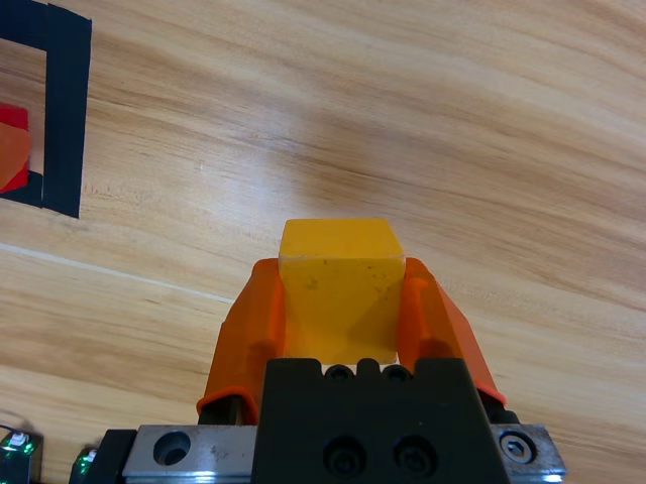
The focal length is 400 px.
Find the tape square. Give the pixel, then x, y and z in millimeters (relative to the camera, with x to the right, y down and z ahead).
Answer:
(61, 112), at (-134, -71, 200)

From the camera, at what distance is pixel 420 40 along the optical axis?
0.189m

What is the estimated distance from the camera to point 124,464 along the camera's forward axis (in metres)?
0.075

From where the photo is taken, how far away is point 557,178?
21.7cm

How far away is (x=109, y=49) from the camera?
18.9cm

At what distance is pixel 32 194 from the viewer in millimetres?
216

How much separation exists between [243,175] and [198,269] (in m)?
0.064

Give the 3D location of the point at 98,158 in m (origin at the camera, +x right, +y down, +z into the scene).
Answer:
(-0.120, -0.049, 0.209)

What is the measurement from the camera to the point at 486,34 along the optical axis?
188mm

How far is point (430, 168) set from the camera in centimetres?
21.4

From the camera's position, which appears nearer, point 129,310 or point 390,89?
point 390,89

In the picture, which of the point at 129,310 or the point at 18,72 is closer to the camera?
the point at 18,72

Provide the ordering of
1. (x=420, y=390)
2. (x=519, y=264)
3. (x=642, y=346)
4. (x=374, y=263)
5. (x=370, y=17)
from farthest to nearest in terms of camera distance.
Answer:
(x=642, y=346) → (x=519, y=264) → (x=370, y=17) → (x=374, y=263) → (x=420, y=390)

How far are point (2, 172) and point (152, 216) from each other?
0.225 feet

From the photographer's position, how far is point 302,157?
211 mm

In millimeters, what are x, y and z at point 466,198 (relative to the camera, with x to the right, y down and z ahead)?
(80, -29, 221)

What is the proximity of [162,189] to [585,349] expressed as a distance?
0.288 m

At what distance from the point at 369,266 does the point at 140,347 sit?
0.197m
